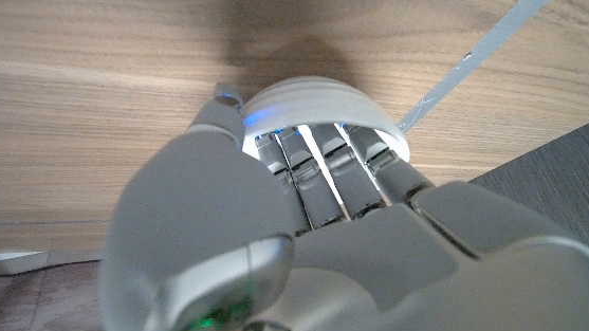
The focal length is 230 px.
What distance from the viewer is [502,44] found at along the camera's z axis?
0.167 m

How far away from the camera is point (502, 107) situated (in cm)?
22.7

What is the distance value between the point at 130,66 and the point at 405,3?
0.578ft

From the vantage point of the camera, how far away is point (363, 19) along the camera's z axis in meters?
0.143

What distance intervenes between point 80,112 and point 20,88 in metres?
0.033

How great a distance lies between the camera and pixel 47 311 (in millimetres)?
555

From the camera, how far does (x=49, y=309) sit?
557mm

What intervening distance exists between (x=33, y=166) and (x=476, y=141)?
50.0cm

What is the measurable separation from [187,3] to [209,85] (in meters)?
0.055

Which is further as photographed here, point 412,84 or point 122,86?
point 412,84

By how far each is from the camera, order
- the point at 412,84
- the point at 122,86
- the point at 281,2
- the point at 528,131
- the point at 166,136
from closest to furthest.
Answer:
the point at 281,2, the point at 122,86, the point at 412,84, the point at 166,136, the point at 528,131

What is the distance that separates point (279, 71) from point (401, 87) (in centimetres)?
10.1

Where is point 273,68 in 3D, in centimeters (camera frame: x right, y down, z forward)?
(-1.5, -6.3, 16.7)

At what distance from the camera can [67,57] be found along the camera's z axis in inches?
5.82

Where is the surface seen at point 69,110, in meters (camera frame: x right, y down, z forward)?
(-0.179, -0.040, 0.185)

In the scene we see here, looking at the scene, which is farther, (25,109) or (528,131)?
(528,131)

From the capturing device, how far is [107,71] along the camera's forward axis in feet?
0.518

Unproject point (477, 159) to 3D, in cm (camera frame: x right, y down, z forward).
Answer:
(25.1, -0.8, 32.4)

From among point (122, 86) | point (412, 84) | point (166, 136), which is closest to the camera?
point (122, 86)

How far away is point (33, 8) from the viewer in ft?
0.404

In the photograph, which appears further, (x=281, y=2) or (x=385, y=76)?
(x=385, y=76)

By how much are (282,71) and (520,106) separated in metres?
0.234

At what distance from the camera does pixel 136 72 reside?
0.161 meters
